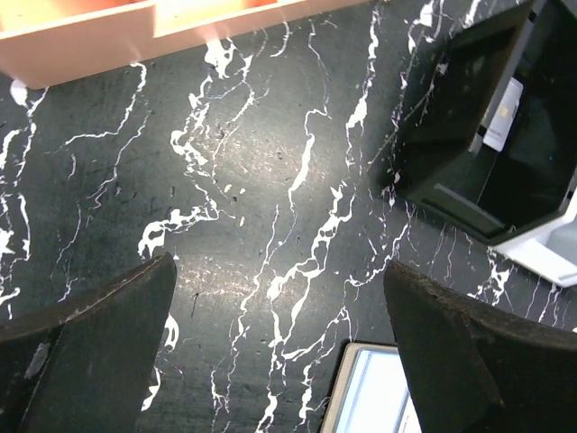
> Find the real distance, not the image one, between the spot at pixel (551, 164) and the spot at pixel (360, 280). Use cm. Round it. Return JSON.
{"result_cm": 19}
> From the camera, how far is the spot at pixel (338, 193), in cm? Round it. Return JSON.
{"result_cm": 30}
> distance camera the spot at pixel (551, 164)
Use cm. Round it. Return JSON.
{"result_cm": 30}
> Camera distance of the spot at pixel (389, 217), in cm? Round it. Return JSON.
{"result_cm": 32}
> Checking: how far is the spot at pixel (32, 386) from my camera right now, in cm? Round it. Return JSON.
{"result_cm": 7}
> Tell me how far into the scene the spot at pixel (193, 252) sits, measured from the camera. Use cm. Round it. Return JSON.
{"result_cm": 27}
> Work out how far the spot at pixel (473, 222) is from the camera's viewpoint. Use cm. Round it. Return JSON.
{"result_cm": 31}
